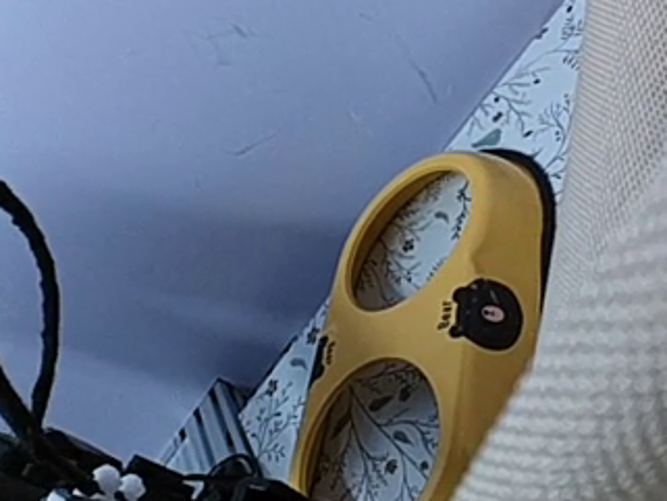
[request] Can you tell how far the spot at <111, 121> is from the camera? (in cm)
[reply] The spot at <111, 121> sits about 61.0 centimetres away.
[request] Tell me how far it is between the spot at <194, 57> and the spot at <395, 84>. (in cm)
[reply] Approximately 20.0 centimetres.
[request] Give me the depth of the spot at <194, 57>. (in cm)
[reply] I'd estimate 61.2 centimetres.
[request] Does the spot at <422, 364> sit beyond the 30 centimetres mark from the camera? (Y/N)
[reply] Y.
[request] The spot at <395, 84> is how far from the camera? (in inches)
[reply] Estimated at 26.8 inches.
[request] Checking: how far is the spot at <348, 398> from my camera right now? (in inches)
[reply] Close to 21.8 inches.
